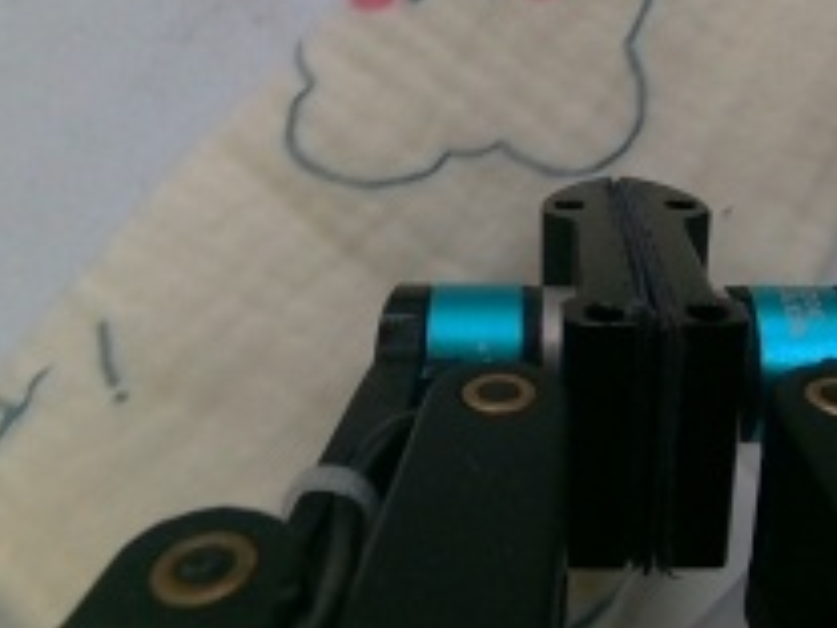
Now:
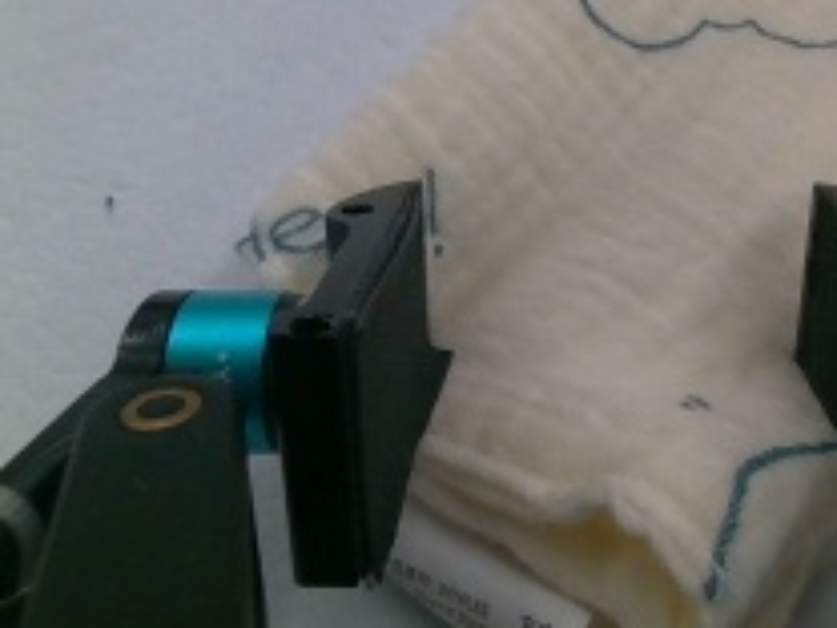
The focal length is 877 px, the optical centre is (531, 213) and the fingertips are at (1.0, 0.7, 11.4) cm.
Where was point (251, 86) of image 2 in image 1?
[6, 254]
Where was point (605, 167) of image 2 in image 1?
[325, 296]
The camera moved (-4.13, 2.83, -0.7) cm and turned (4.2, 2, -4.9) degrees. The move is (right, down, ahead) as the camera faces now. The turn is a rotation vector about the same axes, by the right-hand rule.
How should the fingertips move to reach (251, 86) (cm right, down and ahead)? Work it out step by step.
Match in image 1: (6, 254)
Lens distortion: small
With the camera's turn undone = (6, 254) rotated by (-4.2, -2, 4.9) degrees = (-43, 273)
Disparity in x = -43 - 251 = -294 px
Pixels from centre = -43 - 531 = -574 px
Depth = (focal length × move right - pixels from centre × move ahead) / disparity = (877 × (-4.13) - (-574) × (-0.7)) / (-294) = (-3622.01 - 401.8) / (-294) = -4023.81 / (-294) = 13.7 cm
Right of the camera = (x - centre x) × depth / focal length = (251 - 531) × 13.7 / 877 = -4.4 cm
Down from the camera = (y - centre y) × depth / focal length = (86 - 213) × 13.7 / 877 = -2.0 cm
Offset = (right, down, depth) - fingertips = (-4.4, -2.0, 13.7) - (1.0, 0.7, 11.4) = (-5.4, -2.7, 2.3) cm
Between the fingers? no
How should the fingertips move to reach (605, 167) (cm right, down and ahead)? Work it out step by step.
Match in image 1: (325, 296)
Lens distortion: small
With the camera's turn undone = (325, 296) rotated by (-4.2, -2, 4.9) degrees = (281, 343)
Disparity in x = 281 - 605 = -324 px
Pixels from centre = 281 - 531 = -250 px
Depth = (focal length × move right - pixels from centre × move ahead) / disparity = (877 × (-4.13) - (-250) × (-0.7)) / (-324) = (-3622.01 - 175) / (-324) = -3797.01 / (-324) = 11.7 cm
Right of the camera = (x - centre x) × depth / focal length = (605 - 531) × 11.7 / 877 = 1.0 cm
Down from the camera = (y - centre y) × depth / focal length = (167 - 213) × 11.7 / 877 = -0.6 cm
Offset = (right, down, depth) - fingertips = (1.0, -0.6, 11.7) - (1.0, 0.7, 11.4) = (0.0, -1.3, 0.3) cm
Between the fingers? maybe
